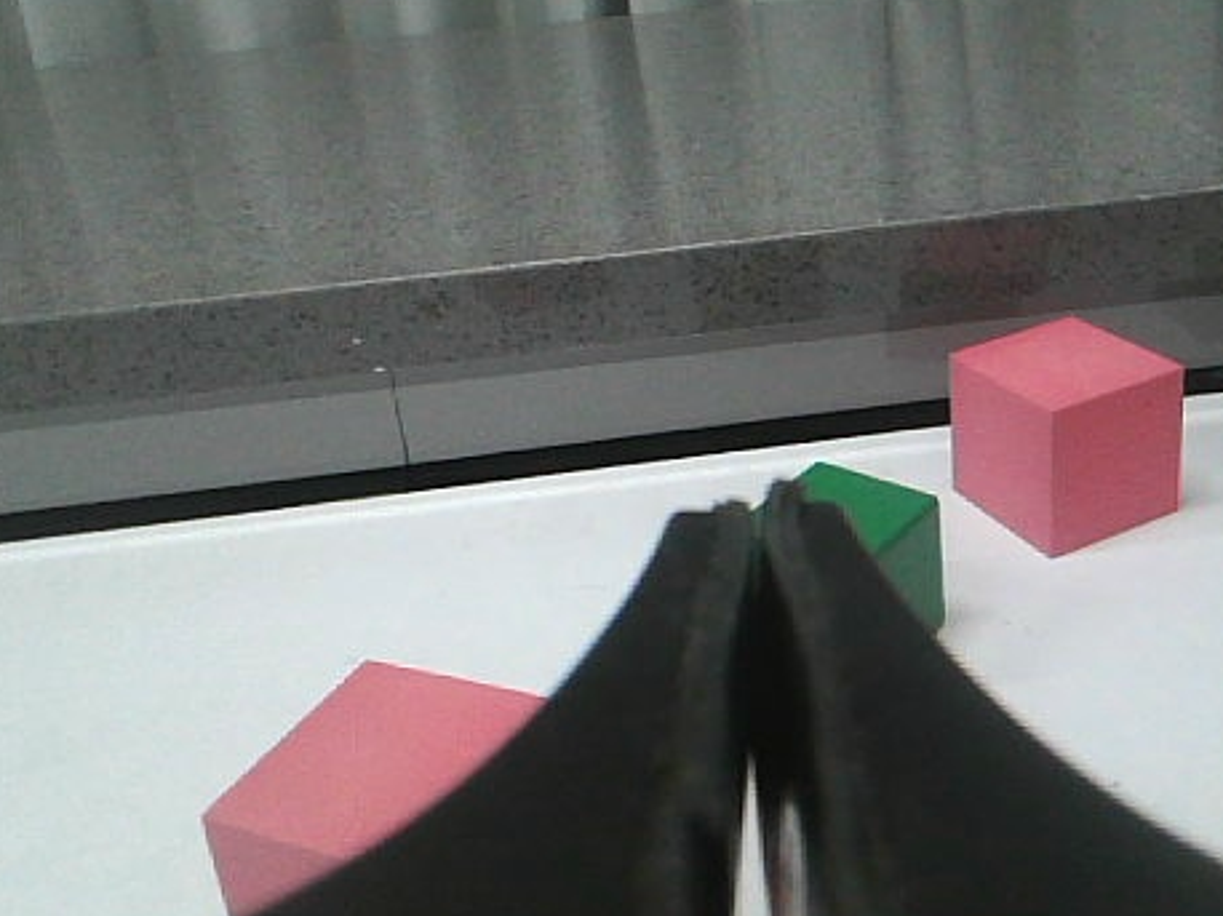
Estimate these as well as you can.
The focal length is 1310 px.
[request] Sliding the pink cube near (1066, 412) straight sideways out of the frame, which way is the shorter trip, left or right?
[reply] Right
[request] Turning the photo upside down by spinning it 180 degrees, on which side would the pink cube near (1066, 412) appear, right or left?
[reply] Left
